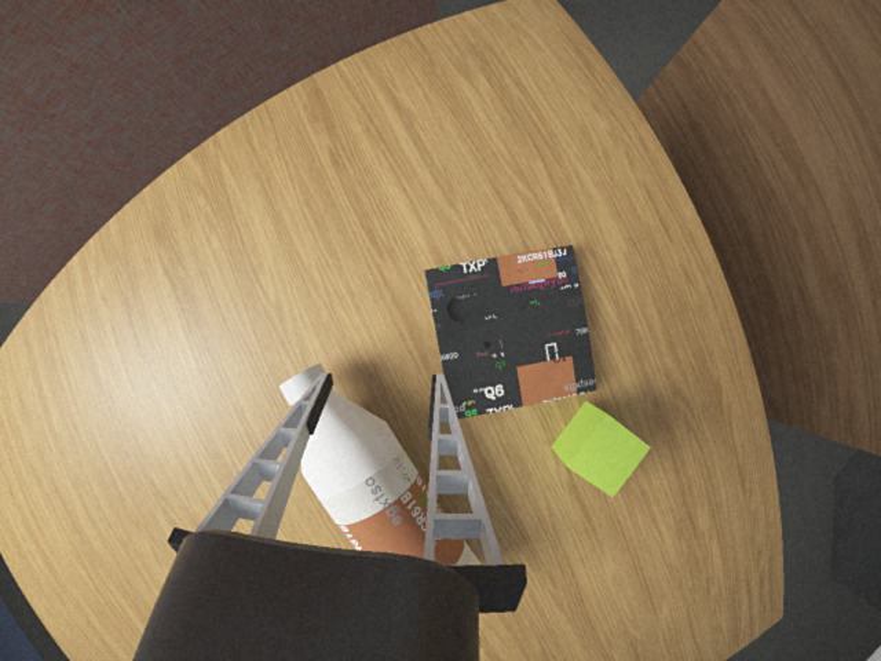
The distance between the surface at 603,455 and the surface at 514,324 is 10 centimeters.
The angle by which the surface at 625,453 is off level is 0 degrees.
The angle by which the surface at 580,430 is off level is 90 degrees.
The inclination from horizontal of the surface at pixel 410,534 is 29 degrees.
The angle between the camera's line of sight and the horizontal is 88 degrees.
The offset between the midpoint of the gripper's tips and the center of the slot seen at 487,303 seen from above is 6 centimeters.
